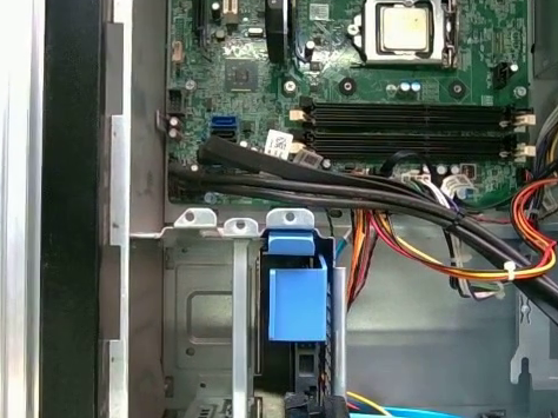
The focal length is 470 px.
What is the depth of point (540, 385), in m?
0.272
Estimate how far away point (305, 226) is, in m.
0.169
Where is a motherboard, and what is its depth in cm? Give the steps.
Location: (326, 54)
Edges: (168, 71), (530, 71)
Span in pixels = 530 - 168 = 362 px
True span: about 24.8 cm
Depth = focal length * true span / span in pixels = 470 * 24.8 / 362 = 32.2 cm
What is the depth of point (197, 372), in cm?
32.0
